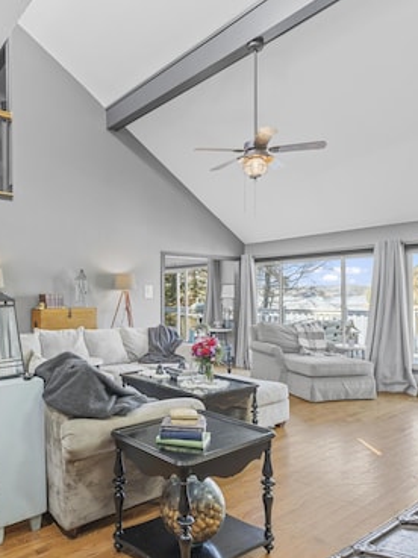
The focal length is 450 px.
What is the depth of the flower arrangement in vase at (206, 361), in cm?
382.2
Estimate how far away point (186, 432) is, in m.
2.131
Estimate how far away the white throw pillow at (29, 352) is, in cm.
503.5
